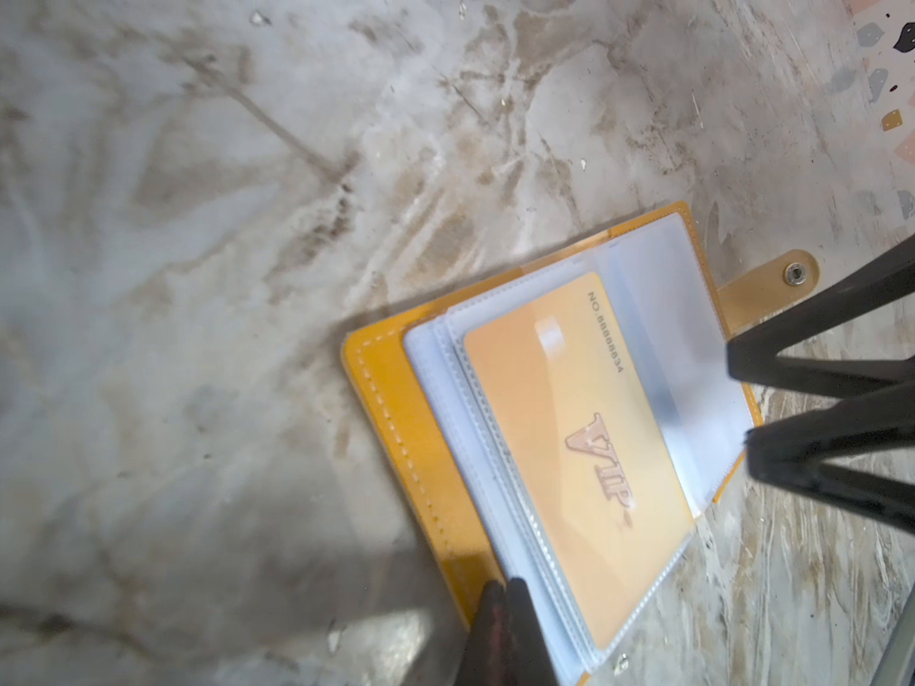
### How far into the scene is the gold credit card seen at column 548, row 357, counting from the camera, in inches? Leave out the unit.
4

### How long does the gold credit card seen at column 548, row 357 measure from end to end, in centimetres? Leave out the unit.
9

